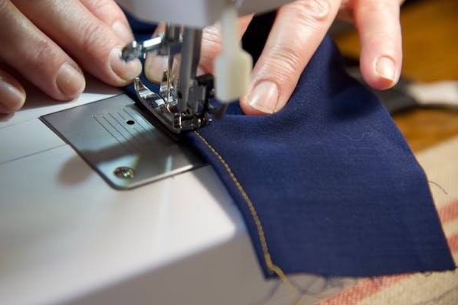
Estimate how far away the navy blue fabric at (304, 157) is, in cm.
36.8
